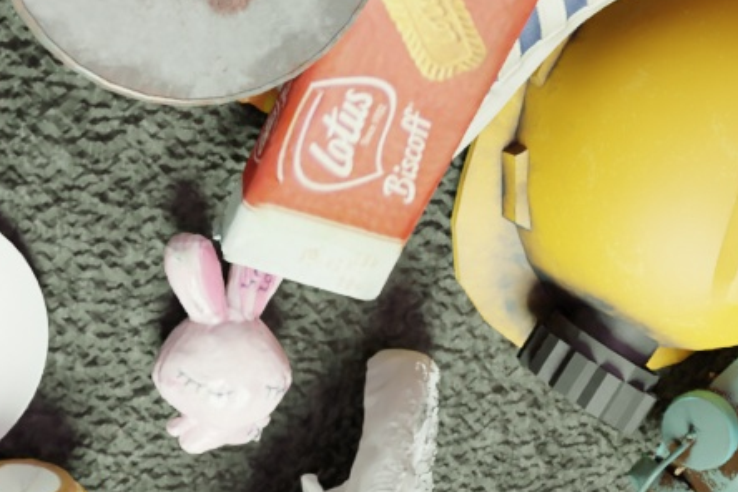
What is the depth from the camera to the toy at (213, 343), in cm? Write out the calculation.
Edges: (209, 239), (187, 453)
Physical size across the view: about 9.8 cm
Apparent size = sqrt((209 - 187)^2 + (453 - 239)^2) = 215 px
Focal length: about 1530 px
Distance from the camera = focal length * physical size / apparent size = 1530 * 9.8 / 215 = 69.7 cm
